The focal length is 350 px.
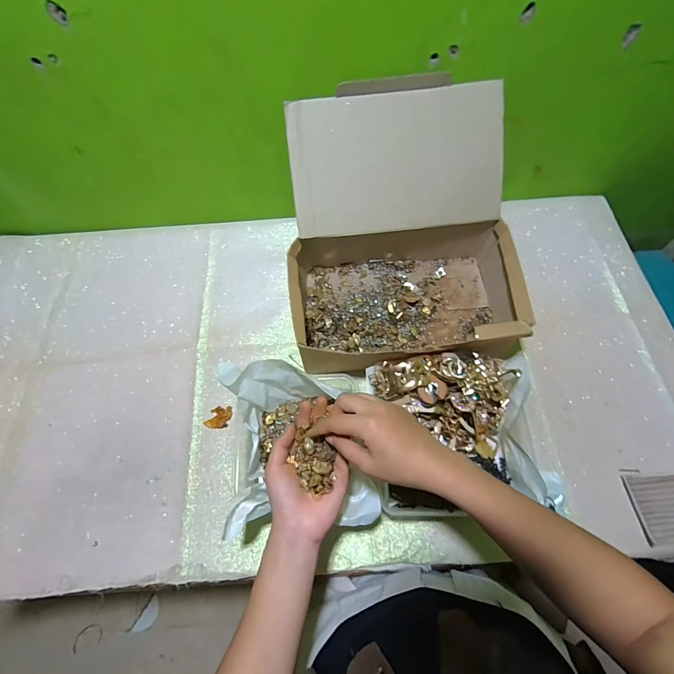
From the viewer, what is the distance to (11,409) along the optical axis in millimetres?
547

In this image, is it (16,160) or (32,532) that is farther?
(16,160)

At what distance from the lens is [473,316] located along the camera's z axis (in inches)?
23.28

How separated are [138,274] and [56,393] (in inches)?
9.38

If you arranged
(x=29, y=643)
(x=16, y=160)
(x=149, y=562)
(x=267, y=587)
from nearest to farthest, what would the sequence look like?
1. (x=267, y=587)
2. (x=149, y=562)
3. (x=16, y=160)
4. (x=29, y=643)

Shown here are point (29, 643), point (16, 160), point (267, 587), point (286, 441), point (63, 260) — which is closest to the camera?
point (267, 587)

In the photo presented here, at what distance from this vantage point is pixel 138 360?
1.912 ft

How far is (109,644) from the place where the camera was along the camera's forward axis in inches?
38.31

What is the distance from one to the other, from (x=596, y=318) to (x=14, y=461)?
923 mm

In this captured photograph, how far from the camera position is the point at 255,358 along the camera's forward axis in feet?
1.891

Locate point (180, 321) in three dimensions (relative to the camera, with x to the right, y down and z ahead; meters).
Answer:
(-0.273, -0.026, 0.613)

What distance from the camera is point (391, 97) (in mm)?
507

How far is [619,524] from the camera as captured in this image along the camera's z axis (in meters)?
0.466

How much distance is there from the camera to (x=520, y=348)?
1.848ft

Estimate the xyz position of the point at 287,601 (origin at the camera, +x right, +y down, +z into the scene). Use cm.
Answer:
(-4.3, 22.9, 30.6)

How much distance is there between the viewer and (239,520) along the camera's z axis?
405 mm

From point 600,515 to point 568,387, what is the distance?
0.174 metres

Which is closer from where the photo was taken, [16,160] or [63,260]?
[16,160]

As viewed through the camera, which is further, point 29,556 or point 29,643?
point 29,643

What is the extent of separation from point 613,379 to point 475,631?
432 mm

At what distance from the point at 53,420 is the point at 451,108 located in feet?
2.492

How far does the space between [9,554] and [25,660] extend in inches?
34.94

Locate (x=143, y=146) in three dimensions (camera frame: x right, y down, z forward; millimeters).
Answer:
(-304, -299, 554)
